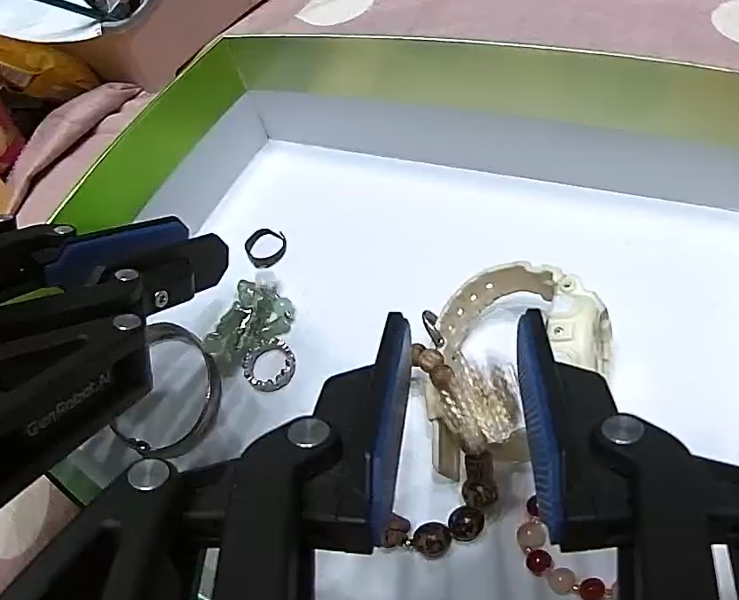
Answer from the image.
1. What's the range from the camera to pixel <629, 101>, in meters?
0.176 m
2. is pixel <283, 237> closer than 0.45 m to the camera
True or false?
true
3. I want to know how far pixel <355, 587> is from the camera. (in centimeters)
16.5 cm
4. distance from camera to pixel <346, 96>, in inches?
9.6 in
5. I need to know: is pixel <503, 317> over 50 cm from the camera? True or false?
false
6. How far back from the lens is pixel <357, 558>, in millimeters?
170 mm
